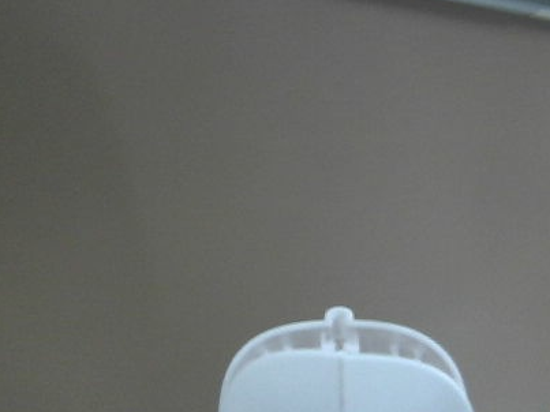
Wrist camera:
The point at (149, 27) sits 24.9 cm from the camera.
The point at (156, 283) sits 27.5 cm from the camera.
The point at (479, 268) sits 31.4 cm from the camera.
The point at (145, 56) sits 25.1 cm from the camera.
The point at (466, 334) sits 32.2 cm from the camera.
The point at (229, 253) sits 28.0 cm from the camera.
